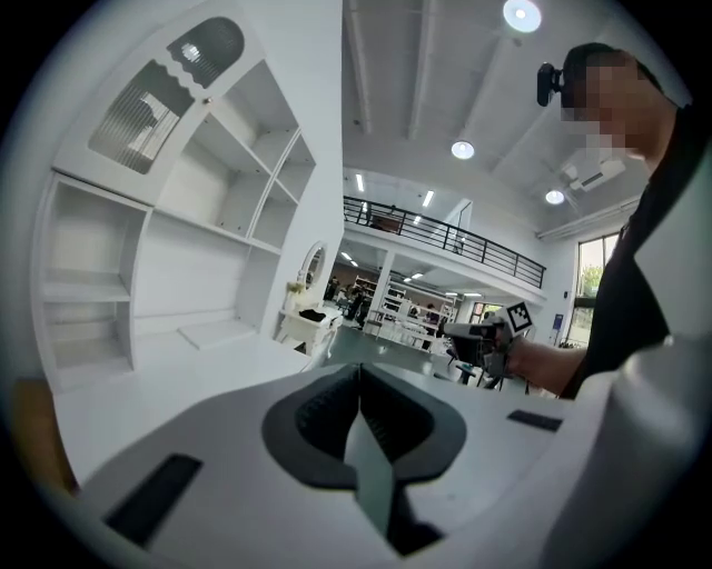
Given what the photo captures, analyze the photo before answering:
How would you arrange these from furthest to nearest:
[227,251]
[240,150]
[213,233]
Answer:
[227,251]
[213,233]
[240,150]

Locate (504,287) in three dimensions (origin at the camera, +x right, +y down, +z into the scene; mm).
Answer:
(4200, 69, 3821)

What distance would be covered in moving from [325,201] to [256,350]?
1.61 m

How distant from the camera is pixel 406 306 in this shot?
4741 millimetres

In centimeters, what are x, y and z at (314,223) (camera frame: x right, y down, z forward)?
(-42.7, -64.2, 168.8)

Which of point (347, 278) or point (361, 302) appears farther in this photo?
point (347, 278)

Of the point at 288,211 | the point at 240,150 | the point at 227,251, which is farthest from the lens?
the point at 288,211

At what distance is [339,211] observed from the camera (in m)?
2.27

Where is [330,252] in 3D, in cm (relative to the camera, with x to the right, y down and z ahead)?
(-35.8, -47.9, 247.2)

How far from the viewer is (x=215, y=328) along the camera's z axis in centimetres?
73.4

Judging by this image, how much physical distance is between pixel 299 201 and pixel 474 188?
5633 mm

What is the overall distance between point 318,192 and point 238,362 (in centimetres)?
157.1

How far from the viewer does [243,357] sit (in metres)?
0.65

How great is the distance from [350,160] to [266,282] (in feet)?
17.79

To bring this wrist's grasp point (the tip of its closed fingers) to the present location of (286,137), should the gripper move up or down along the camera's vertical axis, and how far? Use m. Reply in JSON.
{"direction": "up", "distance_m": 0.774}

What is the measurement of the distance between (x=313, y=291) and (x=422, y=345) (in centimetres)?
366.7

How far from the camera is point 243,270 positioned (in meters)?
0.95

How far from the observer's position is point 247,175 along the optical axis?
64.0cm

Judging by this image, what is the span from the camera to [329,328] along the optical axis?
6.362 feet

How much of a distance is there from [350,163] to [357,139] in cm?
92.9

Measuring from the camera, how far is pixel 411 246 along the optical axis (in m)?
4.22

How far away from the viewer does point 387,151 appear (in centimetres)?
435.9

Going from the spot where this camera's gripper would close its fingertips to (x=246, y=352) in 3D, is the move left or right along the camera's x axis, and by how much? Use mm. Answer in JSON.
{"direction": "left", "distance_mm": 525}

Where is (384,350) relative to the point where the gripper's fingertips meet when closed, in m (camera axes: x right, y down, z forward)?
(0.642, 1.407, 3.443)

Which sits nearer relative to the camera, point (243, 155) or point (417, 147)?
point (243, 155)

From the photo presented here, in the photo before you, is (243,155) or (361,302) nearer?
(243,155)

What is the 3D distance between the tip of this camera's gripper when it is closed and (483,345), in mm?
330
